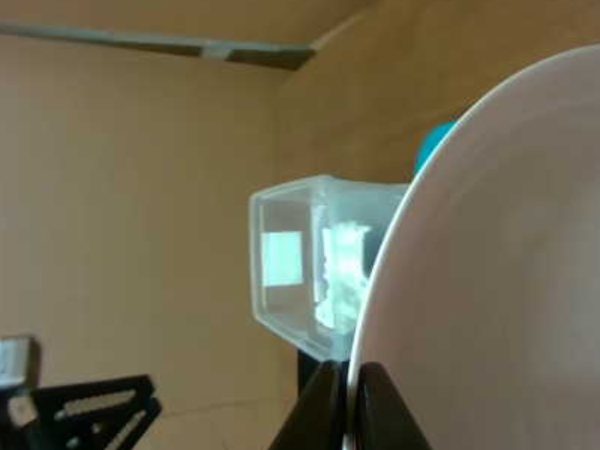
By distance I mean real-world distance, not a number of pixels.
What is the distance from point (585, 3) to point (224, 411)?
88.9cm

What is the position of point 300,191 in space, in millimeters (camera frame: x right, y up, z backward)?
(2, 38, -544)

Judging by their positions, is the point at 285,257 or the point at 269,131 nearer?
the point at 285,257

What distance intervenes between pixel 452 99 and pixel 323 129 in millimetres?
321

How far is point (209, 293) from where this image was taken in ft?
3.116

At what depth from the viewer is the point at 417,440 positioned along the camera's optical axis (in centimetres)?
6.3

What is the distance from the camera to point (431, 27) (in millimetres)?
473

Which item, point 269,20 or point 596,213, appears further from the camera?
point 269,20

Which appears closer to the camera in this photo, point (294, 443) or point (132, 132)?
point (294, 443)

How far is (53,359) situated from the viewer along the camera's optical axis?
85.7cm

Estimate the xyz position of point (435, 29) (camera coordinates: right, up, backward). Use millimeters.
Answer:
(136, 195, -467)

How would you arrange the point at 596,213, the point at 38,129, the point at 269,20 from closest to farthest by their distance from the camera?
1. the point at 596,213
2. the point at 269,20
3. the point at 38,129

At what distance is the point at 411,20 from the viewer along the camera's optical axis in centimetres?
50.9

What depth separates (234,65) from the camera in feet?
3.155

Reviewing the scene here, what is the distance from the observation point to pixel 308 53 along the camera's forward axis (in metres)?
0.854

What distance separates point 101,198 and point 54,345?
0.841 feet

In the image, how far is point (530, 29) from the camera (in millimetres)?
351

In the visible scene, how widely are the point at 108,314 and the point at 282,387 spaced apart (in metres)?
0.345

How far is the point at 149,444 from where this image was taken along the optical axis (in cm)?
90.9

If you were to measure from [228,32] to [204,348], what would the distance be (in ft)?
1.861

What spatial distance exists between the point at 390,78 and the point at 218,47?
41.2 cm

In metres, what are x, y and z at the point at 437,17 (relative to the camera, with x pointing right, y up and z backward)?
(0.136, 0.206, -0.464)

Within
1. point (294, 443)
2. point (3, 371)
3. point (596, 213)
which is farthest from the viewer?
point (3, 371)
